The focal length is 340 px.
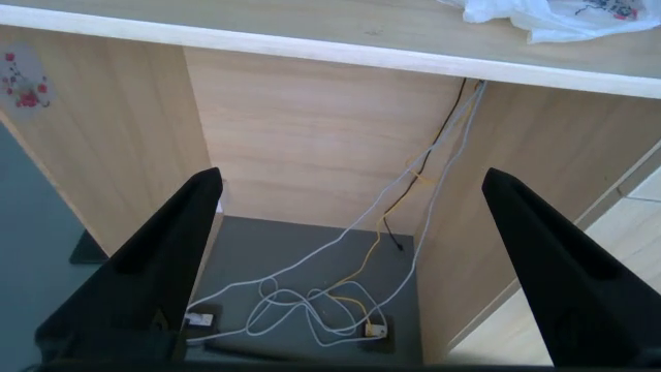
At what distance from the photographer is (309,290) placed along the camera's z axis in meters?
1.216

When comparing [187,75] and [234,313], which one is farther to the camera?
[234,313]

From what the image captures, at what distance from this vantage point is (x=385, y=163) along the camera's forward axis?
1.112m

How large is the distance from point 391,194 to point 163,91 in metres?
0.770

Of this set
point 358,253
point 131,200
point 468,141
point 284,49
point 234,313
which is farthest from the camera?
point 358,253

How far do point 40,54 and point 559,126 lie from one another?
2.644ft

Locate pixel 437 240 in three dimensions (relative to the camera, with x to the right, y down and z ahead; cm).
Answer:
(33.7, 14.7, 109.2)

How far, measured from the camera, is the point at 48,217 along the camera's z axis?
4.316ft

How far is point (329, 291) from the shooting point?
121.3cm

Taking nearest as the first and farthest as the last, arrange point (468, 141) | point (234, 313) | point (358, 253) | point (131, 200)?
1. point (131, 200)
2. point (468, 141)
3. point (234, 313)
4. point (358, 253)

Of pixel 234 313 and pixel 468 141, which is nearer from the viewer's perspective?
pixel 468 141

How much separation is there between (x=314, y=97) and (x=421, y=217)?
2.014 ft

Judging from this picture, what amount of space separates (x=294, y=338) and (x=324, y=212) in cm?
45.5

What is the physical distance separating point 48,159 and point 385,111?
754mm

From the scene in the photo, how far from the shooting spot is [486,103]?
2.757ft

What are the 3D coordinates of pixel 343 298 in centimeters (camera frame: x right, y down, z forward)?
(4.5, 36.1, 119.9)

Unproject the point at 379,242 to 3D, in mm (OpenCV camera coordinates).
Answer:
(191, 190, 1346)

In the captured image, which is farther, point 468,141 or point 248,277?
point 248,277

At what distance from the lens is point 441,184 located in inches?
43.60

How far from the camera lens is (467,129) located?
94.2 cm

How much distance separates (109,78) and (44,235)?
0.981m

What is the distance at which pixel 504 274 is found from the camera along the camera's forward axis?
27.29 inches

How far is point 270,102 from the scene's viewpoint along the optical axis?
0.983 meters
